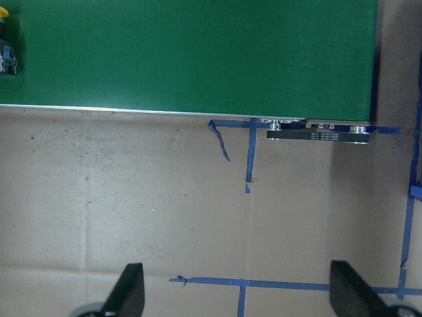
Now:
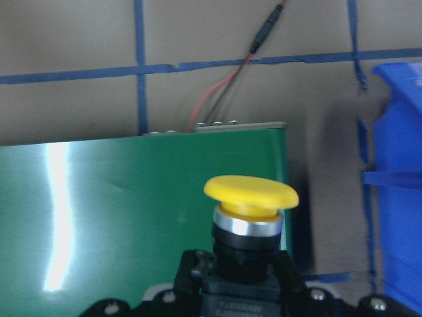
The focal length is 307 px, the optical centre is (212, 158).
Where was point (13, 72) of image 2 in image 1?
out of view
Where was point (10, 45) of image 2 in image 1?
out of view
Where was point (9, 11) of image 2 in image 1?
out of view
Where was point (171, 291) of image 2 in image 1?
on the gripper
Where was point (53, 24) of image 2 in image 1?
out of view
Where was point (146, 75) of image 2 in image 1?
out of view
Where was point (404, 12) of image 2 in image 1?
out of view
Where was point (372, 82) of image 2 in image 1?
out of view
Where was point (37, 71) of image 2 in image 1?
out of view
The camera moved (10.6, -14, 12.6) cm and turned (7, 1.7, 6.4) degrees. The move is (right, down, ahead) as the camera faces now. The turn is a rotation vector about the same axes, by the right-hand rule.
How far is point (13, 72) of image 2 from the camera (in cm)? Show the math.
Same point in image 1: out of view, so can't triangulate
Depth ≈ 34.1 cm
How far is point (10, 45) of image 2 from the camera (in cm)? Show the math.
Same point in image 1: out of view, so can't triangulate
Depth ≈ 34.2 cm
